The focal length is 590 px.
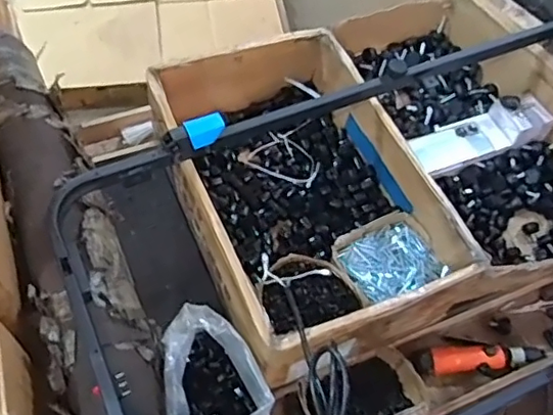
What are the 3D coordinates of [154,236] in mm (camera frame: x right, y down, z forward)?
(-211, 50, 1010)

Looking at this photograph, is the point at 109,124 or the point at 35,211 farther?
the point at 109,124

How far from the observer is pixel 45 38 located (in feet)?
6.517

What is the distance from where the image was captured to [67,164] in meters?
0.838

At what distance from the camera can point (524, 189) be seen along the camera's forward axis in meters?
1.064

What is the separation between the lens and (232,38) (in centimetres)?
202.3

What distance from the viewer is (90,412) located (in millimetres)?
661

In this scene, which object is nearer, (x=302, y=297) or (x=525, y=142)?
(x=302, y=297)

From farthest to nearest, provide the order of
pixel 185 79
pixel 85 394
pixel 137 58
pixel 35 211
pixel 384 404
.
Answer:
pixel 137 58
pixel 185 79
pixel 384 404
pixel 35 211
pixel 85 394

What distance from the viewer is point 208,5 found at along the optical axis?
83.61 inches

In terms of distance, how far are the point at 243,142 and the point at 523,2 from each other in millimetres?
651

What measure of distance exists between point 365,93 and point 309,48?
16.6 cm

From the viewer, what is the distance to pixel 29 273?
2.459 feet

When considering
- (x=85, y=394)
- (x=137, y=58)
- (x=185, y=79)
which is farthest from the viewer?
(x=137, y=58)

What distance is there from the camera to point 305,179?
3.421ft

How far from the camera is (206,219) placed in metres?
0.825

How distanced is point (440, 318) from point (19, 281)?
633mm

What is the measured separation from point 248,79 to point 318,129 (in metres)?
0.161

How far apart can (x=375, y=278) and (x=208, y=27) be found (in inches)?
55.44

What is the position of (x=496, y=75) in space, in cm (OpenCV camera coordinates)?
(42.6, -25.7, 115.7)

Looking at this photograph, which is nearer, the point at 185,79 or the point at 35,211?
the point at 35,211

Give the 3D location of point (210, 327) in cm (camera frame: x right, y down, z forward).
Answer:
(-8.7, 15.7, 76.8)

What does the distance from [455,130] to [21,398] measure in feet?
2.701
